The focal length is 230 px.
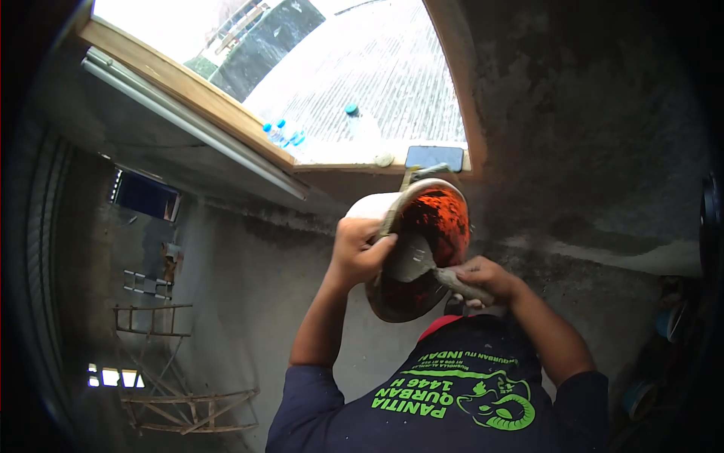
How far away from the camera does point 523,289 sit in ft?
1.114

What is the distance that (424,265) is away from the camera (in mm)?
394

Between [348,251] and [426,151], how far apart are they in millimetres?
460

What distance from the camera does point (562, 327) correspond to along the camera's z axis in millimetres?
276

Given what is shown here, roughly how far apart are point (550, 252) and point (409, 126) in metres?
1.405

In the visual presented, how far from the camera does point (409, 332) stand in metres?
1.444

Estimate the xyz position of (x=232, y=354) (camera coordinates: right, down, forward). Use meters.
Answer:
(-1.451, 1.375, 2.033)

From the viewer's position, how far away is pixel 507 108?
0.282m

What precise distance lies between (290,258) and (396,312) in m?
1.681

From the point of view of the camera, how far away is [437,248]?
21.92 inches

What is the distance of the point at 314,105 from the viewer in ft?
7.948

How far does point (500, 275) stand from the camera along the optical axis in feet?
1.185

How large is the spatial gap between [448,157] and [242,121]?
2.234 feet

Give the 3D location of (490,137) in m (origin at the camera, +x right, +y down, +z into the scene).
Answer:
(0.249, -0.182, 0.377)

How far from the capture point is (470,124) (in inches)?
14.52

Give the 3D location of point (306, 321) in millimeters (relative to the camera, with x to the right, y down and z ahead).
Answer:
(-99, 161, 383)
